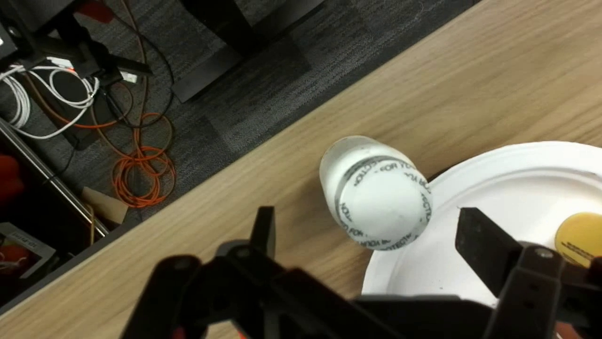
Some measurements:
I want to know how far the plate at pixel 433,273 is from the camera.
9.4 inches

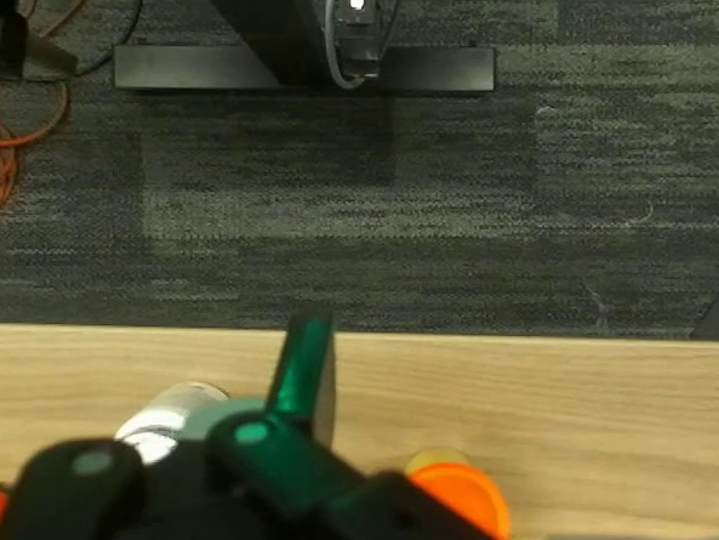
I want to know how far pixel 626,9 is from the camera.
57.3 inches

